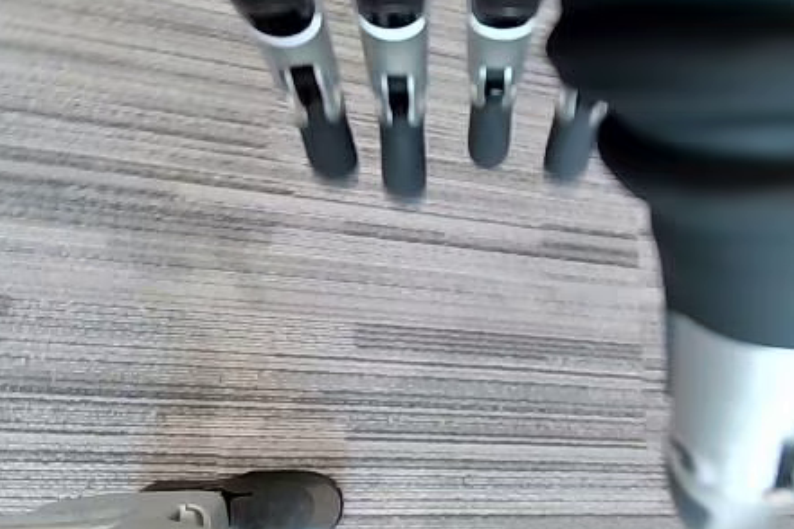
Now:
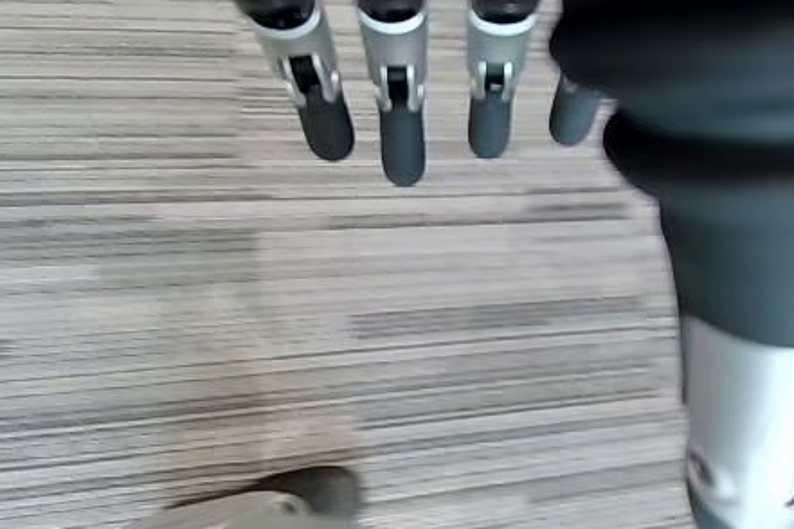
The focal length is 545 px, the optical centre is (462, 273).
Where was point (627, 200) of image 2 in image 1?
[636, 249]
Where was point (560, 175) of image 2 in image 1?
[575, 215]
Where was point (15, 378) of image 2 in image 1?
[9, 338]
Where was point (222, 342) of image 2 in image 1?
[223, 331]
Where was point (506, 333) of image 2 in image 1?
[506, 363]
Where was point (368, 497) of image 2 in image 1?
[345, 509]
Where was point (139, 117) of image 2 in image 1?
[174, 93]
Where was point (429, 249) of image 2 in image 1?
[442, 267]
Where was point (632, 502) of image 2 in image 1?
out of view
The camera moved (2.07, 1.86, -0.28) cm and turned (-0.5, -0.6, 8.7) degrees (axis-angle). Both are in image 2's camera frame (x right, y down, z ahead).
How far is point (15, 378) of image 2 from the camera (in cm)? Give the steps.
In image 1: (9, 338)
Lens distortion: small
With the camera's turn undone = (9, 338) rotated by (0.5, 0.6, -8.7) degrees = (34, 399)
Shift in y = 399 - 378 = 21 px
Pixels from centre = 399 - 273 = 126 px
Depth = (focal length · move down - pixels from centre · move ahead) / shift = (545 · 1.86 - 126 · (-0.28)) / 21 = (1013.7 - (-35.28)) / 21 = 1048.98 / 21 = 50.0 cm
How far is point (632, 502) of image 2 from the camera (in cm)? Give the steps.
In image 1: out of view, so can't triangulate
Depth ≈ 60.2 cm
